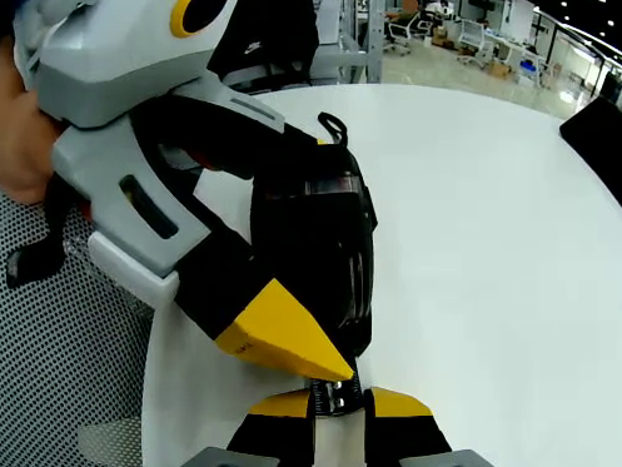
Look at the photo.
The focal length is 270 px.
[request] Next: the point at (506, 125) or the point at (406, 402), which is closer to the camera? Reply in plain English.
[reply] The point at (406, 402) is closer.
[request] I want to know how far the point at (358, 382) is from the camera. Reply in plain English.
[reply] 109 millimeters.
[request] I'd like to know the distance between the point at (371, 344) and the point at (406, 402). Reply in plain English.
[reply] Somewhere around 55 millimeters.
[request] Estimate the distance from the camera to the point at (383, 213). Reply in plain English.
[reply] Depth: 194 millimeters.
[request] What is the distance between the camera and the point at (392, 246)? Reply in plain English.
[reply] It's roughly 174 millimeters from the lens.
